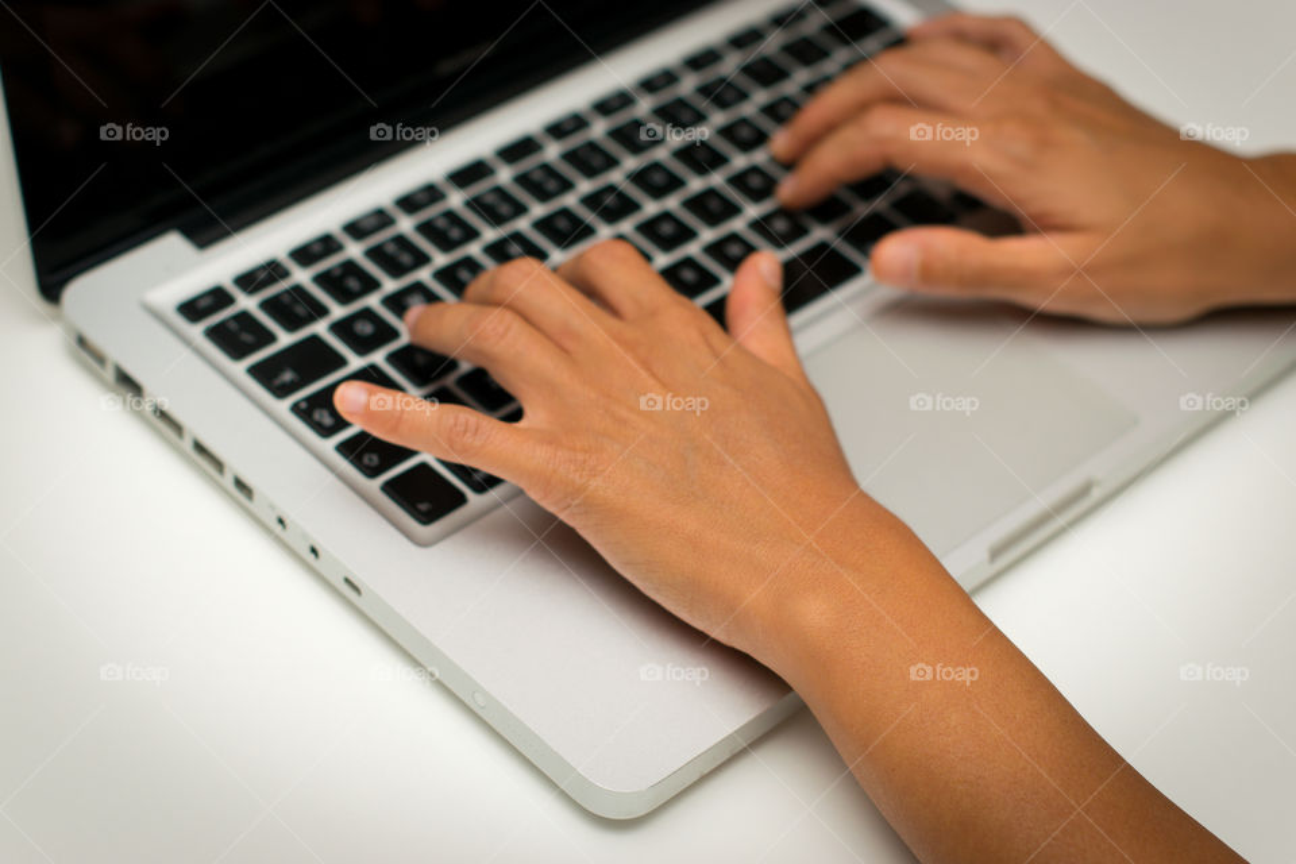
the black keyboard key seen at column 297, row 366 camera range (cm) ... 59
